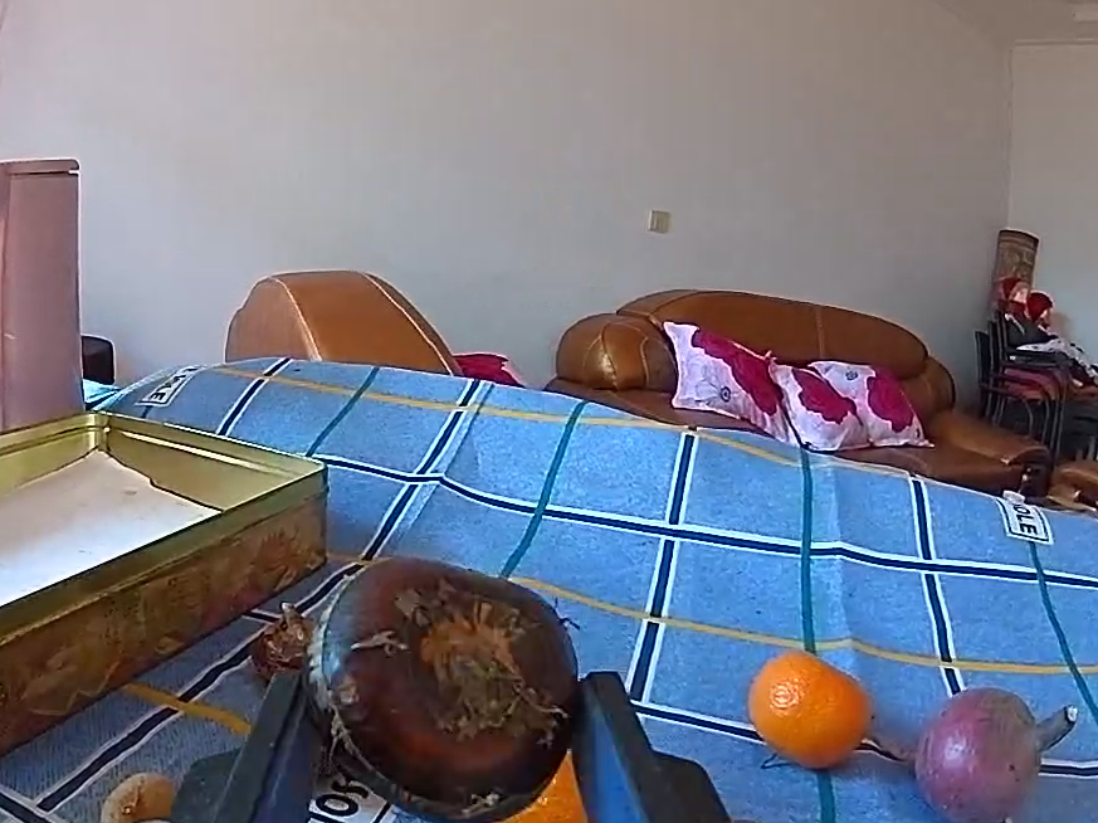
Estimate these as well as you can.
In terms of distance to the camera, between the purple fruit at (980, 754) and the dark brown round fruit at (442, 680) the larger belongs to the purple fruit.
From the pink kettle at (1, 293) to the purple fruit at (980, 754) it is sixty centimetres.
The span of the dark brown round fruit at (442, 680) from edge to edge is four centimetres.
The image puts the pink kettle at a depth of forty-seven centimetres.
